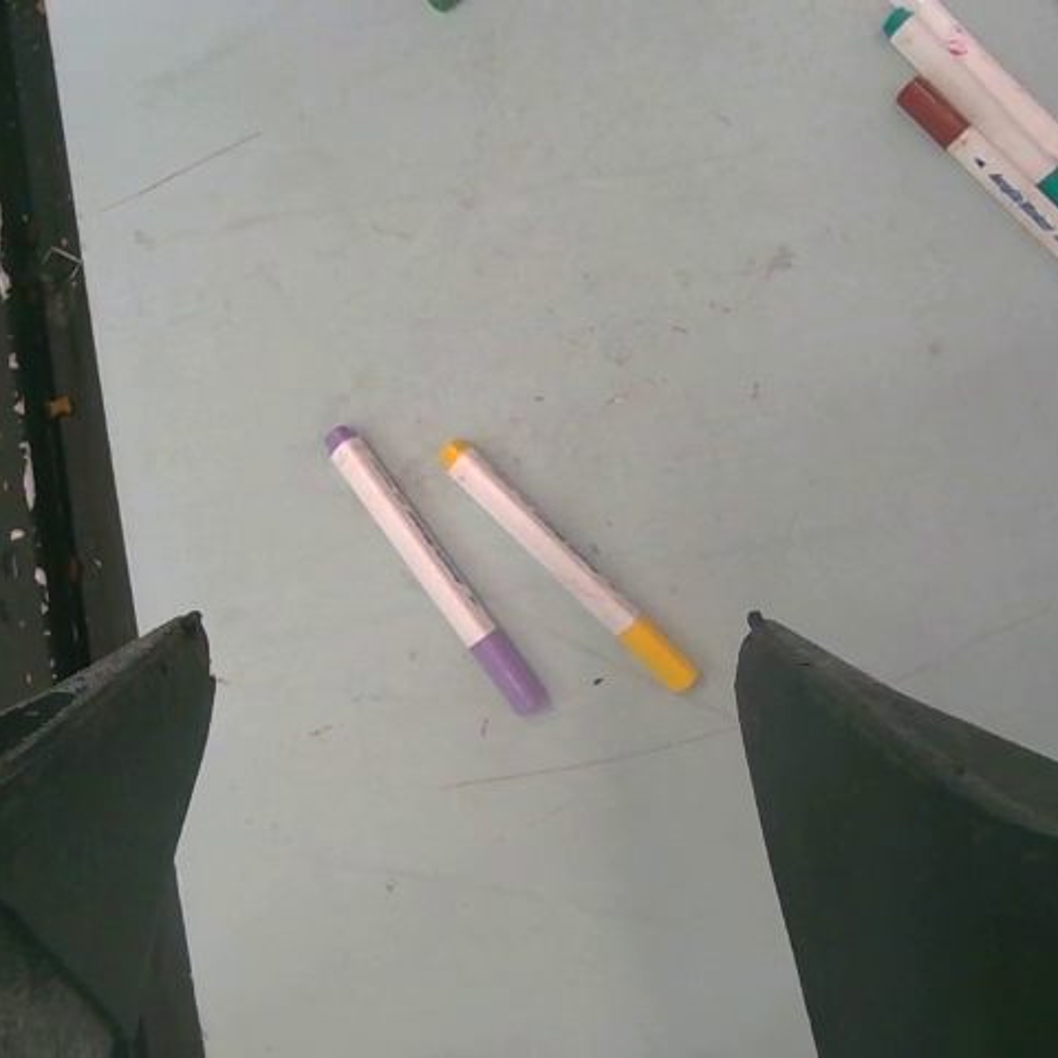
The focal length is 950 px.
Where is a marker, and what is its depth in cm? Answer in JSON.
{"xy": [470, 472], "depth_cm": 34.5}
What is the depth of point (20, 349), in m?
0.349
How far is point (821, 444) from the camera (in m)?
0.367
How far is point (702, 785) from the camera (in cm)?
34.3
